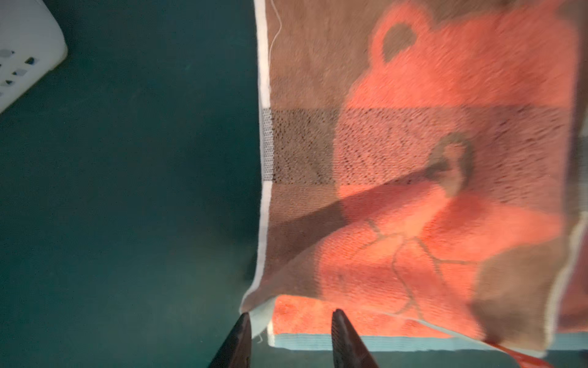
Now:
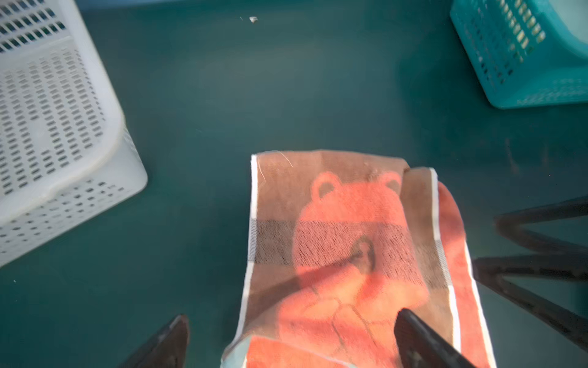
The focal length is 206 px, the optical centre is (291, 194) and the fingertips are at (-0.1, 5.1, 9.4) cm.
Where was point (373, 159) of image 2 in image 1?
out of view
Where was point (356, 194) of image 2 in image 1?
[463, 48]
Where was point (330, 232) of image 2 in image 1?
[398, 128]
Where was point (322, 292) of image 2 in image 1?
[384, 227]
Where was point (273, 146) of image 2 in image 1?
out of view
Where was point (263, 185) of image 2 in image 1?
[279, 39]
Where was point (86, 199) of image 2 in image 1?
out of view
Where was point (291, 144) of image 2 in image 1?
out of view
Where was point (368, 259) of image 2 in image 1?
[461, 173]
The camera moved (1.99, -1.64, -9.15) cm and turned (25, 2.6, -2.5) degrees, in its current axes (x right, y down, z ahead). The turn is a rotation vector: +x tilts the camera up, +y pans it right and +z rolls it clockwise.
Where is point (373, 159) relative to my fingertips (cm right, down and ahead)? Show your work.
In image 1: out of view, so can't triangulate
Depth ≈ 24.3 cm
Right of the camera ≈ 9.7 cm
Down from the camera ≈ -3.9 cm
Offset = (right, down, depth) - fingertips = (9.7, -3.9, 24.3) - (-0.1, 5.1, 9.4) = (9.8, -9.0, 14.9) cm
If I closed now, would that point be between the fingertips? no
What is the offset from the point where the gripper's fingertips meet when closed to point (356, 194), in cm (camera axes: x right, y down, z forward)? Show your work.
In image 1: (463, 48)
Lens distortion: small
With the camera's turn undone = (463, 48) rotated by (-25, -2.6, 2.5) degrees = (425, 164)
Shift in x = 425 - 356 = 69 px
Pixels from centre = 425 - 291 = 134 px
Depth = (focal length × move right - pixels from centre × move ahead) / shift = (206 × 1.99 - 134 × (-9.15)) / 69 = (409.94 - (-1226.1)) / 69 = 1636.04 / 69 = 23.7 cm
Right of the camera = (x - centre x) × depth / focal length = (356 - 291) × 23.7 / 206 = 7.5 cm
Down from the camera = (y - centre y) × depth / focal length = (194 - 194) × 23.7 / 206 = 0.0 cm
Offset = (right, down, depth) - fingertips = (7.5, 0.0, 23.7) - (-0.1, 5.1, 9.4) = (7.6, -5.1, 14.3) cm
If I closed now, would that point be between the fingertips? no
